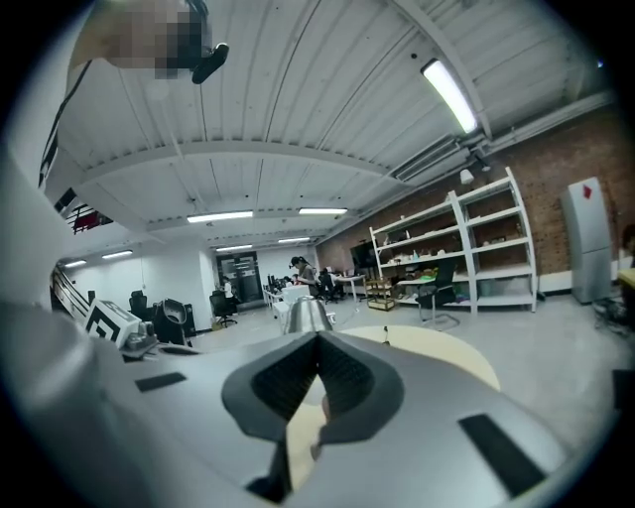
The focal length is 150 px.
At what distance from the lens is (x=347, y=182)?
9.392 ft

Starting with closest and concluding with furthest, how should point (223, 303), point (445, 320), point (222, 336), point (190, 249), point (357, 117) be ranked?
1. point (357, 117)
2. point (445, 320)
3. point (222, 336)
4. point (190, 249)
5. point (223, 303)

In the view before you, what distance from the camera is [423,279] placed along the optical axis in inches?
98.54

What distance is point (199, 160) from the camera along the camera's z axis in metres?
1.45

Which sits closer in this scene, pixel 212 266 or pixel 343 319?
pixel 343 319

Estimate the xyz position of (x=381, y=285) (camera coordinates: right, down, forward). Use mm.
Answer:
(1508, 722, 3421)

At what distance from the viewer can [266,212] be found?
3291mm

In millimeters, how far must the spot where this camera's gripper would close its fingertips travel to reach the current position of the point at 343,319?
3288

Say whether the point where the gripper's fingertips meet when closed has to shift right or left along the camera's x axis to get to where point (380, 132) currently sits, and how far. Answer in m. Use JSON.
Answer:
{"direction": "right", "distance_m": 0.861}

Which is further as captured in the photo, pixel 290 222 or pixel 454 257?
pixel 290 222

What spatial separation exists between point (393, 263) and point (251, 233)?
4.20 metres

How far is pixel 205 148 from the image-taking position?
1.22m

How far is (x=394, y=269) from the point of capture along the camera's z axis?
355.2 centimetres

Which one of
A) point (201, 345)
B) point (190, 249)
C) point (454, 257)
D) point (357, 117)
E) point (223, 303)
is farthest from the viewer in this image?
point (223, 303)

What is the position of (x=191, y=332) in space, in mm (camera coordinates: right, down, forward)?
(-3331, 2035, 2961)

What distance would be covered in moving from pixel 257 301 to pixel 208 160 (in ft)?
15.19

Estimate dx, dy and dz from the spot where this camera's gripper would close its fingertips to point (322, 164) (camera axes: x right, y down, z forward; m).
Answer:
(0.064, -1.377, 1.865)

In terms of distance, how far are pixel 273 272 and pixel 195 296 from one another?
2.54 meters

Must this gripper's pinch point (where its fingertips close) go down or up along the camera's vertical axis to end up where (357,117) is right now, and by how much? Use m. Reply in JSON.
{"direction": "up", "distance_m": 1.714}

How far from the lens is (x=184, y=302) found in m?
3.13

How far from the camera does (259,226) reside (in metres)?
4.18

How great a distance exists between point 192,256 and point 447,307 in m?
6.00

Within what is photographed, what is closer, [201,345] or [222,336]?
[201,345]

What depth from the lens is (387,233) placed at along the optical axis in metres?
3.64

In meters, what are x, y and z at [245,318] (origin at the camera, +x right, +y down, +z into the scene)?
(-2.323, 2.015, 4.252)

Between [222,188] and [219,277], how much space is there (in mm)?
3524

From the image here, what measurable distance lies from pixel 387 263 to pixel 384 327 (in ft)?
9.08
